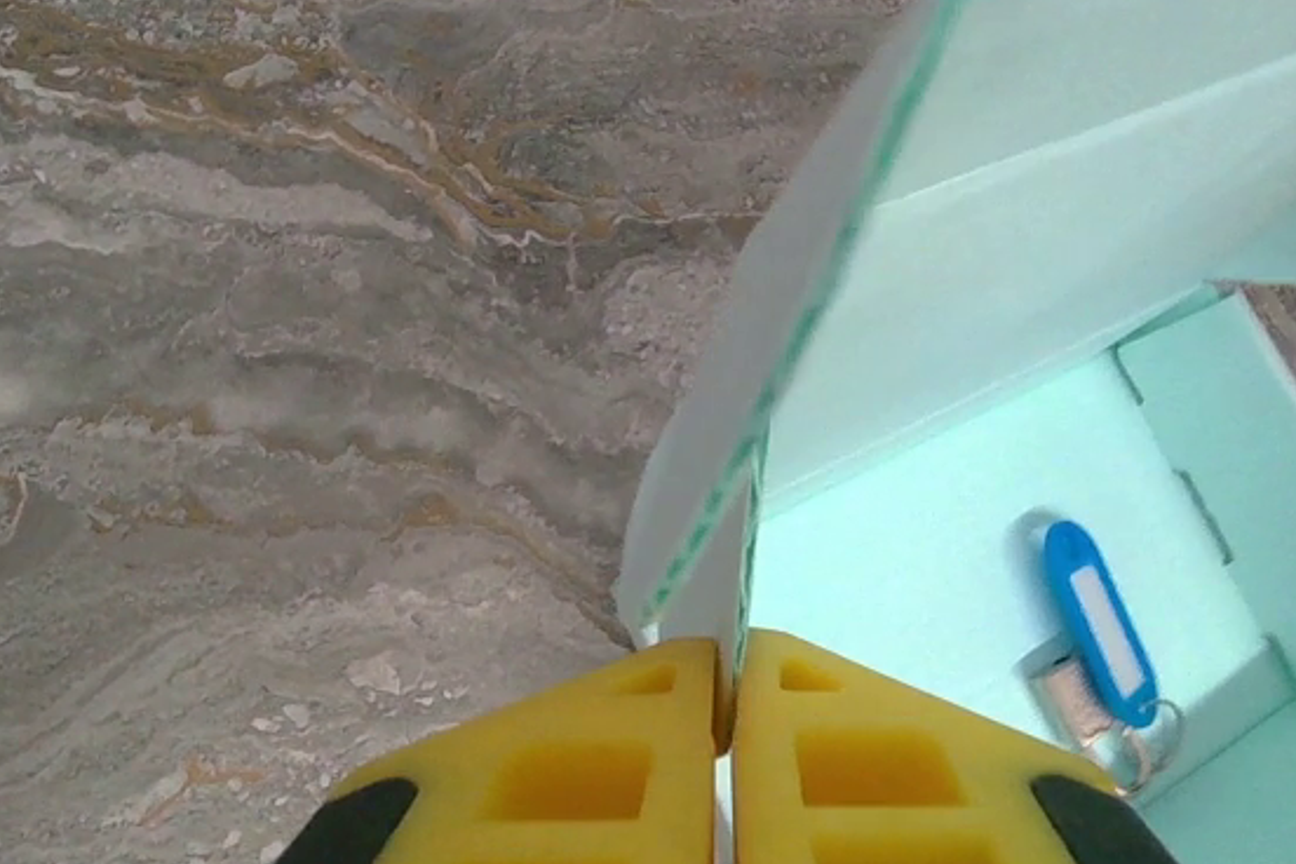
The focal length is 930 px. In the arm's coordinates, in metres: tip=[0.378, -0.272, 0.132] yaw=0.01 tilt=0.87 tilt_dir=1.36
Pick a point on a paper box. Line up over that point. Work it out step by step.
Paper box: at (1172, 59)
Spot straight below the gripper: (588, 707)
Error right in the image ≈ 0.034 m
Error up in the image ≈ 0.054 m
Image right, in the arm's axes = (cos(yaw), sin(yaw)) = (cos(0.01), sin(0.01)) = (1.000, 0.010)
Image up, in the arm's axes = (-sin(yaw), cos(yaw)) = (-0.010, 1.000)
Move = error right × image right + error up × image up = 0.034 × (1.000, 0.010) + 0.054 × (-0.010, 1.000) = (0.033, 0.054) m
Target = tip + move = (0.378, -0.272) + (0.033, 0.054) = (0.411, -0.218) m
Distance to move = √(0.033² + 0.054²) = 0.063 m
Lined up to begin with (within 0.02 m)? 0.063 ≥ 0.02, so no
